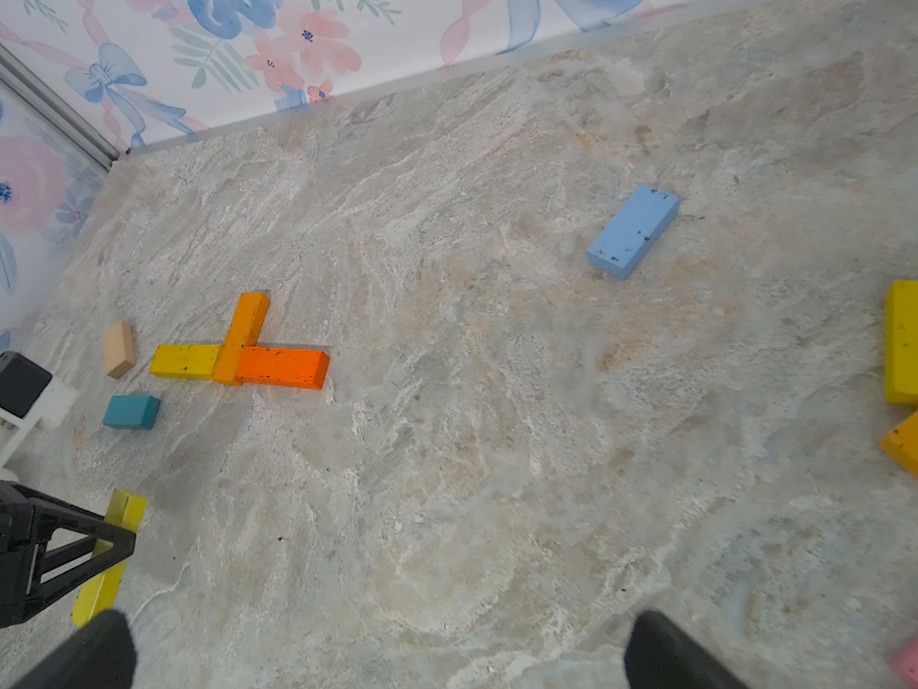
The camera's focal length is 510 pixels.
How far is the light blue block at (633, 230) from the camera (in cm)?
35.0
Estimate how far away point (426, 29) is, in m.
0.519
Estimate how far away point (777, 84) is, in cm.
36.8
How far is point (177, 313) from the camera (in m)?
0.563
